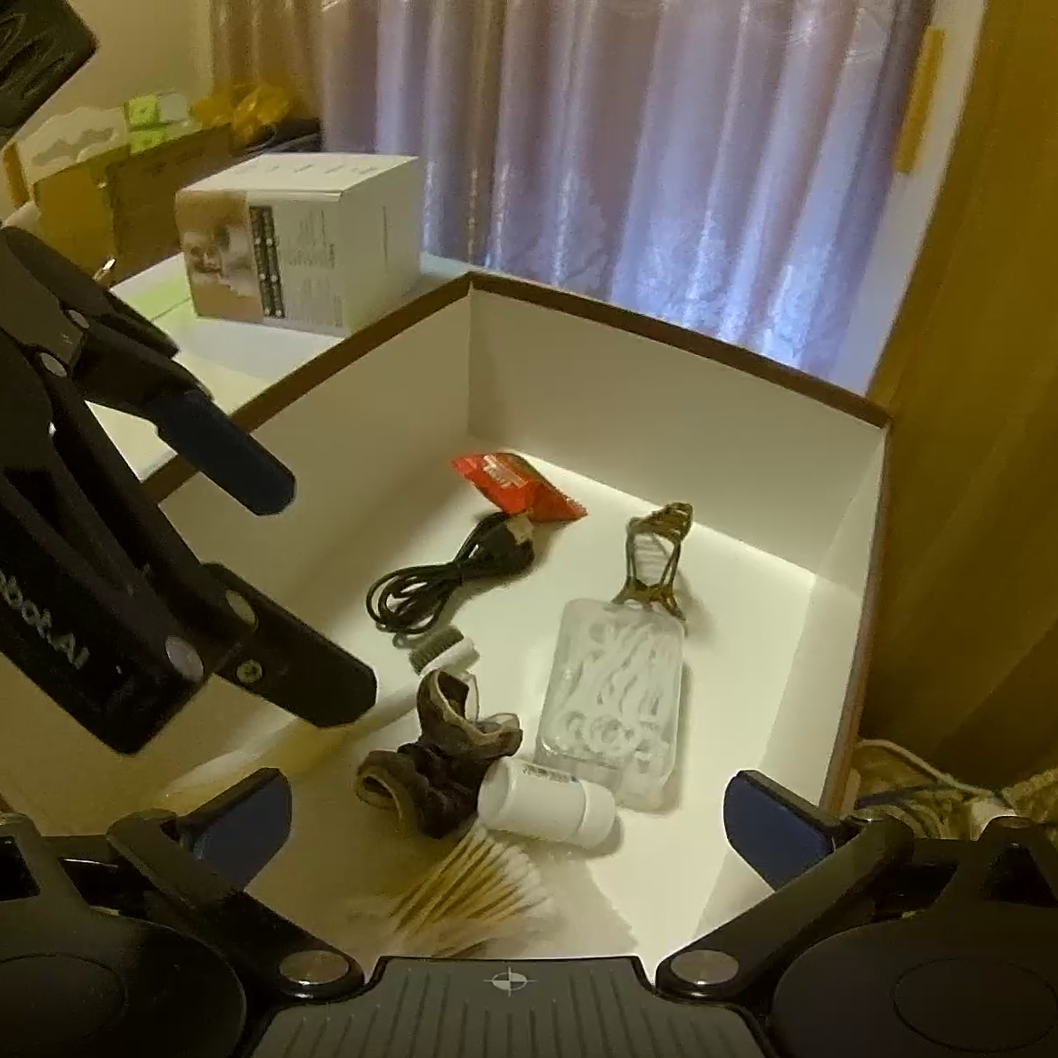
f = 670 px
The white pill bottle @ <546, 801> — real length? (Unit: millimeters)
56 millimeters.

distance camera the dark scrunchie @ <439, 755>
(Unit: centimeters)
24.7 centimeters.

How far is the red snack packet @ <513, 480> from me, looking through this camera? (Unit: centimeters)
34.4 centimeters.

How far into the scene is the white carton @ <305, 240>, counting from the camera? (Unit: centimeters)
45.5 centimeters.

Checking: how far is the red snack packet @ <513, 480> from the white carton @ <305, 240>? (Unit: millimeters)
301 millimeters.

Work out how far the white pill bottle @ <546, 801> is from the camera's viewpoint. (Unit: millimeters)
239 millimeters.

